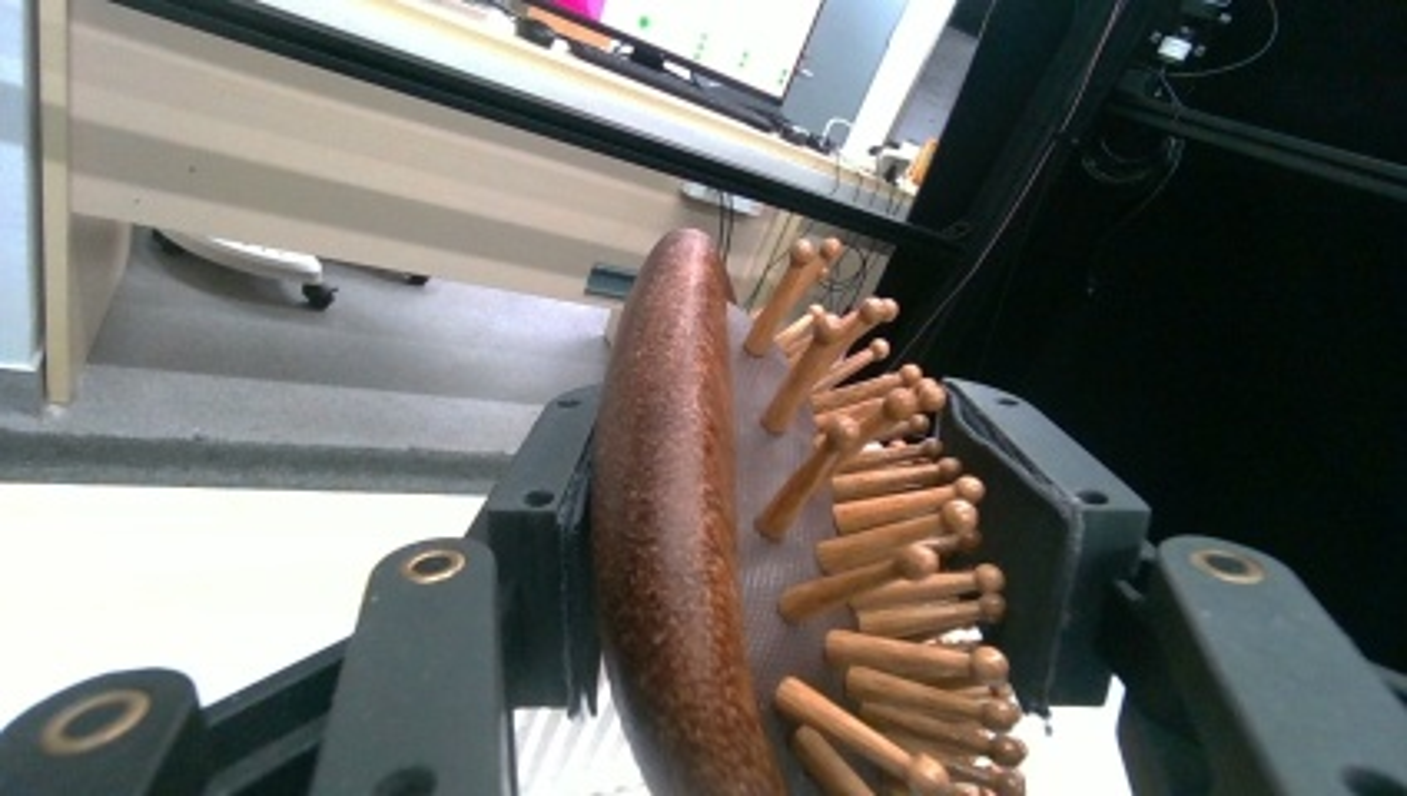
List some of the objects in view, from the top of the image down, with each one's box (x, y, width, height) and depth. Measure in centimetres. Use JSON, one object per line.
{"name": "wooden desk", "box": [40, 0, 866, 401], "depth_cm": 111.0}
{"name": "black keyboard", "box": [571, 43, 206, 90], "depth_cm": 146.3}
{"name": "white office chair", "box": [153, 229, 182, 83], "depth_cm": 151.9}

